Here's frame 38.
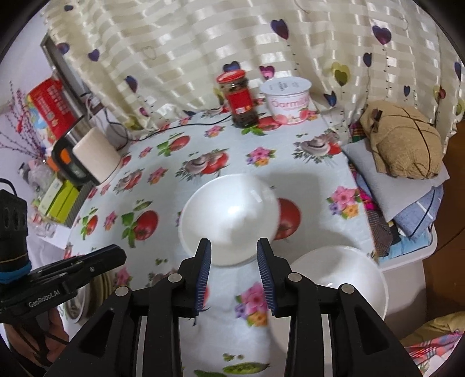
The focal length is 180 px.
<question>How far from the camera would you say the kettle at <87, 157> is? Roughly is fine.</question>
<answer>41 cm</answer>
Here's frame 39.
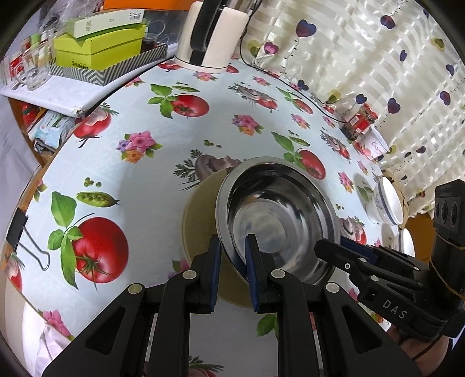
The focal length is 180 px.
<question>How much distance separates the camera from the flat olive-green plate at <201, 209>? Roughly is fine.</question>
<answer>16 cm</answer>
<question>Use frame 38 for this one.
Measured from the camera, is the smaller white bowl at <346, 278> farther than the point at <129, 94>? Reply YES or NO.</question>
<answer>NO</answer>
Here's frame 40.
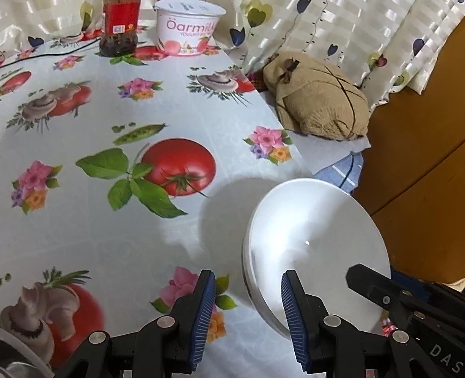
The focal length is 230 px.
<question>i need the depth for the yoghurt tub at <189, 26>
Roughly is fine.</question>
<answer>29 cm</answer>
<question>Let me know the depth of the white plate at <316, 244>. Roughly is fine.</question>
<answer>17 cm</answer>
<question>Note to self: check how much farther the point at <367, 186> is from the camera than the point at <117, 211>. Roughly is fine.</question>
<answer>67 cm</answer>
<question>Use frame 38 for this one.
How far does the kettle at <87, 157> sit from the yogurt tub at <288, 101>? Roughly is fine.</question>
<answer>58 cm</answer>
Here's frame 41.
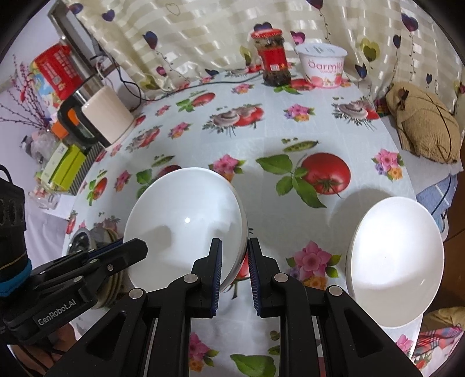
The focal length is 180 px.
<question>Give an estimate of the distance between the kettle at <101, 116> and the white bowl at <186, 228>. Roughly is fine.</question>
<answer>46 cm</answer>
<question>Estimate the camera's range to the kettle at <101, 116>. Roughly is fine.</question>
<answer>37 cm</answer>
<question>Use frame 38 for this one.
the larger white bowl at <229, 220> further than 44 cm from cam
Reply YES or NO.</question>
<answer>NO</answer>
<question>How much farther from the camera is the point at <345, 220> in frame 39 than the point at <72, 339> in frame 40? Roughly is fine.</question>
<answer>17 cm</answer>
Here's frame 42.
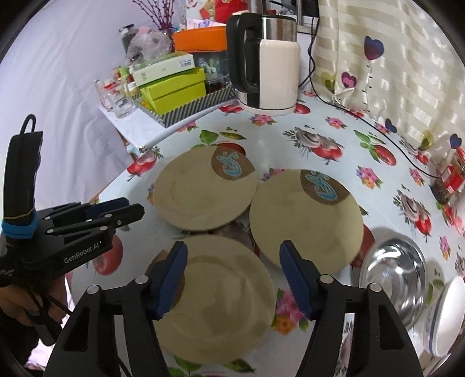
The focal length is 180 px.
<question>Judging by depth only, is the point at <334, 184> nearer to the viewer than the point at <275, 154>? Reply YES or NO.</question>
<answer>YES</answer>
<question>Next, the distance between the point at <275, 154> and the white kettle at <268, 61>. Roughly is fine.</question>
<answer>19 cm</answer>
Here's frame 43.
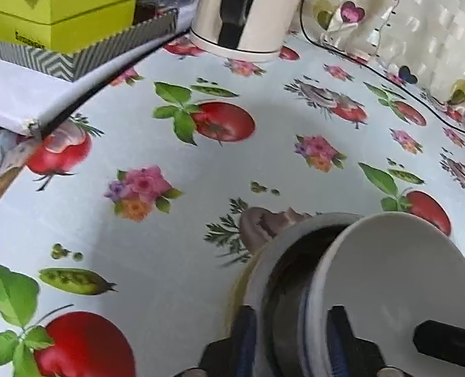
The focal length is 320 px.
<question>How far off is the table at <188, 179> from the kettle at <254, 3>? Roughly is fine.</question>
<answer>27 cm</answer>
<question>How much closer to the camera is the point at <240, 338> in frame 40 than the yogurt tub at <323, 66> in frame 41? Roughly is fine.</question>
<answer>11 cm</answer>
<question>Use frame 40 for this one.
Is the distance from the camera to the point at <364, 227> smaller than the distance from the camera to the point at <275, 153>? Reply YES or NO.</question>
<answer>YES</answer>
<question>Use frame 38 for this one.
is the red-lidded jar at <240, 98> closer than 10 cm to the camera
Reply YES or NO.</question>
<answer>NO</answer>
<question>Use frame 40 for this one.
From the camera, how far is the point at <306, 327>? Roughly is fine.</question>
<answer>7 cm</answer>
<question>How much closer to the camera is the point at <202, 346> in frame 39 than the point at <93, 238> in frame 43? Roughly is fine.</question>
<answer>8 cm</answer>
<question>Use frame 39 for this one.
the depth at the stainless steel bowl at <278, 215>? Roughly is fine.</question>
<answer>18 cm</answer>
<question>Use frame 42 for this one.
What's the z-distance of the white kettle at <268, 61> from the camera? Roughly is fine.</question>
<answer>27 cm</answer>
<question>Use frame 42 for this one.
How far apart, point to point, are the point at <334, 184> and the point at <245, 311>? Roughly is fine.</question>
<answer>20 cm</answer>
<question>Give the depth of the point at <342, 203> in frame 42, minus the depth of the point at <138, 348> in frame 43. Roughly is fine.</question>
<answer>4 cm</answer>
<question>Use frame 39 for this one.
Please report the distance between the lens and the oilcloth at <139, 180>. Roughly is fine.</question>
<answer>18 cm</answer>
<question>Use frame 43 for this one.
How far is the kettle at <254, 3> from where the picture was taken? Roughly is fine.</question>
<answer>37 cm</answer>
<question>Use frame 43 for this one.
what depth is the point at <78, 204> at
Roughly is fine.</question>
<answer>22 cm</answer>
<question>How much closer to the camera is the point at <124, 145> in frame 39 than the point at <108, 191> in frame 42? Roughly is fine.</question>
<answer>9 cm</answer>
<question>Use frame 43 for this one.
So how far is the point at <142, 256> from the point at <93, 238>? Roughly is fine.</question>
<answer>4 cm</answer>
